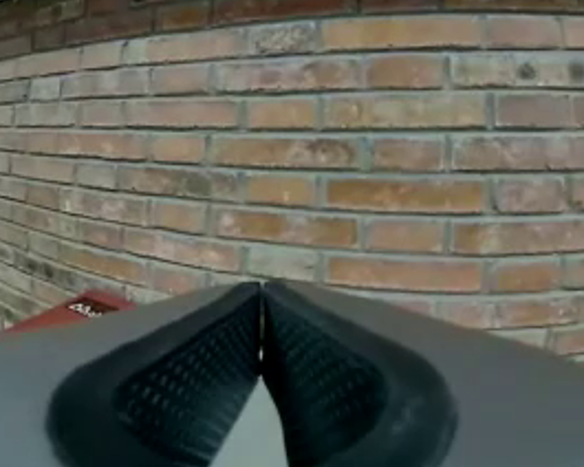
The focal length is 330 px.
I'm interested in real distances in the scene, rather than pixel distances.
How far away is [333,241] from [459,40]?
33.0 cm

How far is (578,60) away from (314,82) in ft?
1.251

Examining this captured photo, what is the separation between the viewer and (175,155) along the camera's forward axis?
512mm

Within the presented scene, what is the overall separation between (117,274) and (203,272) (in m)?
0.187

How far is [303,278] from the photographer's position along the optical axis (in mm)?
519

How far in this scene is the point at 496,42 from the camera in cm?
35.9

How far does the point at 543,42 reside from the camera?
34.3 centimetres

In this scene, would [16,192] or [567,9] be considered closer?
[567,9]

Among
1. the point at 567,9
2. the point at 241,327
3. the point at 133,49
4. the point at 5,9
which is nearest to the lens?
the point at 241,327

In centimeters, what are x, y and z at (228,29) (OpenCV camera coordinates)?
(-9.8, -30.4, 43.2)

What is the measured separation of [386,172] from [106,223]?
1.625 feet

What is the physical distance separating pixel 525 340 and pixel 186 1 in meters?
0.755

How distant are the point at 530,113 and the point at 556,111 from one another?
0.040m

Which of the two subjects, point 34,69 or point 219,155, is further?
point 34,69

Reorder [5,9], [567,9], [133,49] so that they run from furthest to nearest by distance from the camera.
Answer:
[5,9]
[133,49]
[567,9]

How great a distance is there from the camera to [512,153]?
40.1 cm

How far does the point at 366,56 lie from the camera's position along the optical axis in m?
0.403

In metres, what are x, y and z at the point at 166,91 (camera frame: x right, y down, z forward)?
(-0.208, -0.221, 0.485)

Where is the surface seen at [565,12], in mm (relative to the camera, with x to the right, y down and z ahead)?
(393, -264, 319)

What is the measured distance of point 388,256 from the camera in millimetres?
481

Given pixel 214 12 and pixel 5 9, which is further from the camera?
pixel 5 9

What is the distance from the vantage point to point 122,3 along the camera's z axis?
45.5 centimetres

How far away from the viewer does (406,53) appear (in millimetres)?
391
